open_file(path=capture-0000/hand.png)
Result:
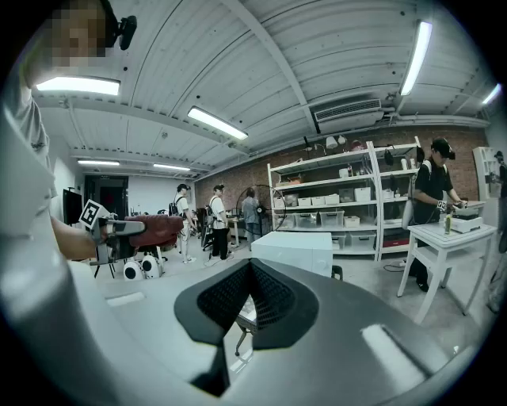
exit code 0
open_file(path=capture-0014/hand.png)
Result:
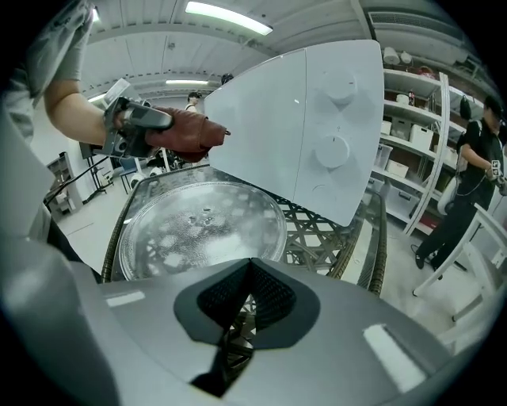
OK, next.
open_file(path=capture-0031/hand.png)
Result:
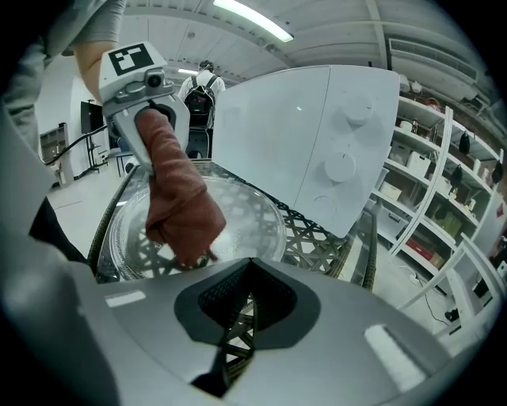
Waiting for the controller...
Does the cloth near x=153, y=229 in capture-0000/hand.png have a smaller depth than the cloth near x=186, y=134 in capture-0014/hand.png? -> no
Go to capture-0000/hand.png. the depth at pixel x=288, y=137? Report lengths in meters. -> 3.07 m
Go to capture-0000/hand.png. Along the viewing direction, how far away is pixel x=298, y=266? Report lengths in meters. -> 0.55 m
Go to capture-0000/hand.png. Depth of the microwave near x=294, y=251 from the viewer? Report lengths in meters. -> 0.56 m
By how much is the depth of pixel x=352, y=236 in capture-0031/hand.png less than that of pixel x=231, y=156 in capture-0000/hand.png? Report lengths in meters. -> 4.02 m
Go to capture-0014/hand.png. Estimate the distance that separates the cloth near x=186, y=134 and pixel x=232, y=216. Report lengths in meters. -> 0.16 m
